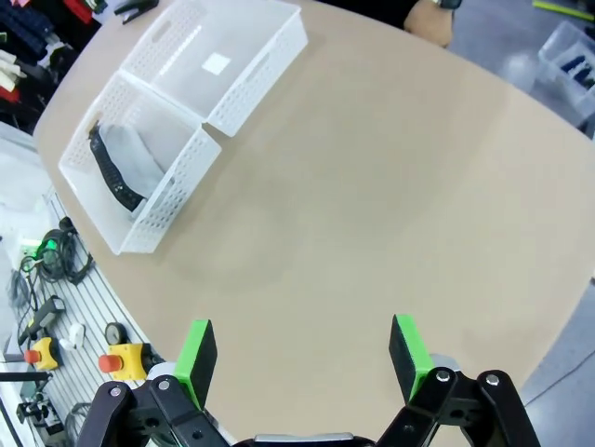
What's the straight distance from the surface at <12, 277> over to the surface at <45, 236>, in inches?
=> approx. 12 inches
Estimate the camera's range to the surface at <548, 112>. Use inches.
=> approx. 13 inches
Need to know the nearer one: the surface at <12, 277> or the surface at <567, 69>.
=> the surface at <12, 277>
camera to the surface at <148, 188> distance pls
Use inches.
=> approx. 20 inches
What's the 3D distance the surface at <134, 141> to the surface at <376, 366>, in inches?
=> approx. 20 inches
